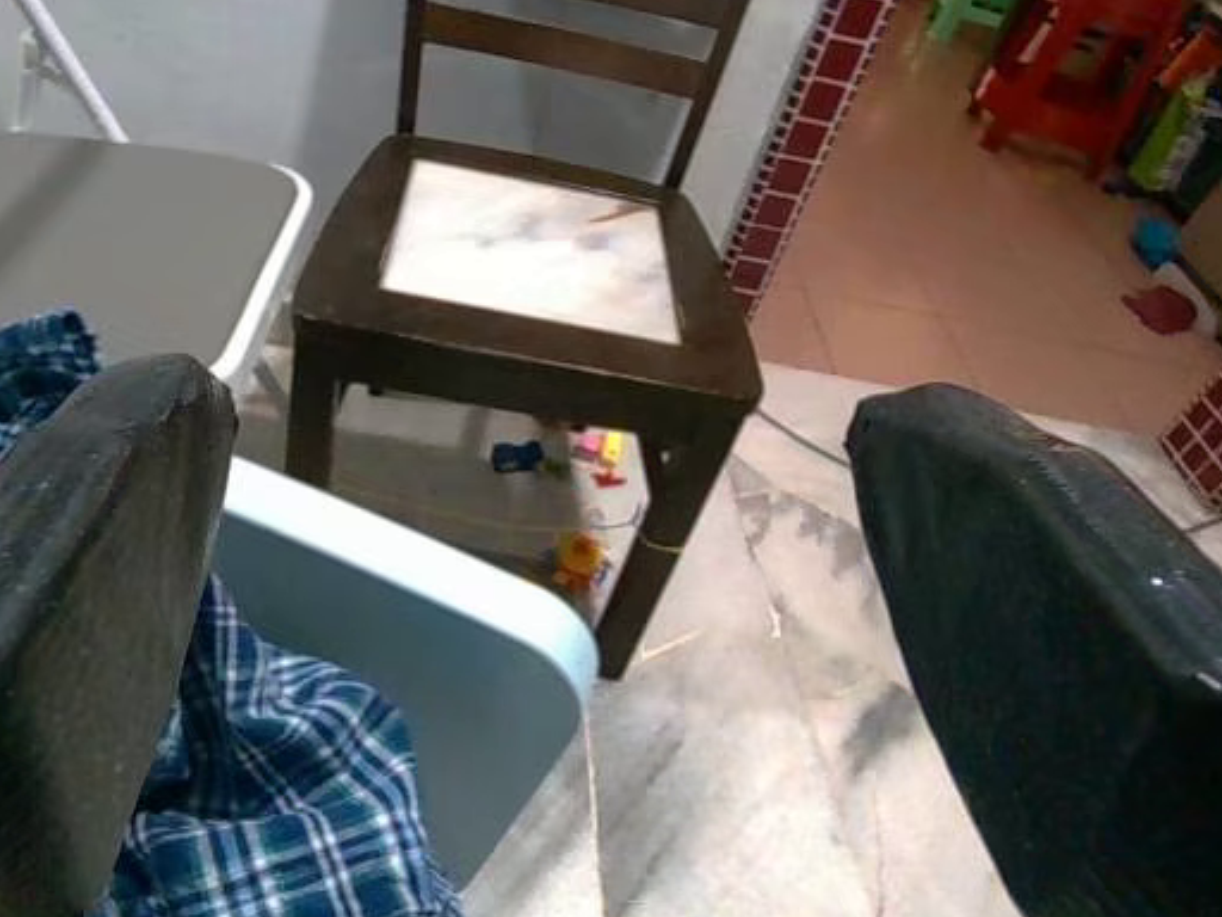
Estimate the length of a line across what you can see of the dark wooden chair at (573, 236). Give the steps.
Real size ~ 39.8 cm
Edges: (333, 216), (713, 249)
Apparent size = sqrt((713 - 333)**2 + (249 - 216)**2) = 381 px
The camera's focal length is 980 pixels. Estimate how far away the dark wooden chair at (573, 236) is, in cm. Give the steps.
Depth = focal length * real size / apparent size = 980 * 39.8 / 381 = 102.4 cm
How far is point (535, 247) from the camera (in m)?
0.969
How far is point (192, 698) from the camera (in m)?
0.238
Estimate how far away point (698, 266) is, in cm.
99.5
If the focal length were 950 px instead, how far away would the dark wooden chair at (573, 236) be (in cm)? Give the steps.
Depth = focal length * real size / apparent size = 950 * 39.8 / 381 = 99.2 cm
